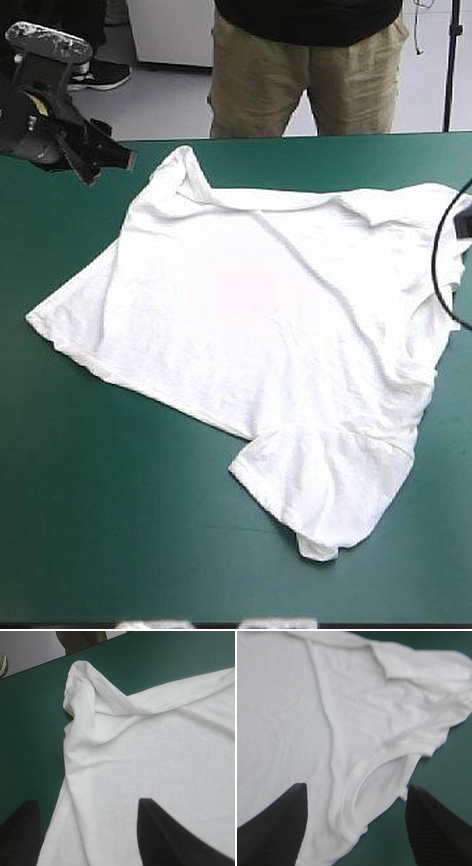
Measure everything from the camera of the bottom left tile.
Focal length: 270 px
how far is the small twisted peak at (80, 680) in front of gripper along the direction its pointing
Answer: about 38.8 cm
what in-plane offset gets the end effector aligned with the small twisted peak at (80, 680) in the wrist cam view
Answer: left by 0.8 cm / up by 1.6 cm
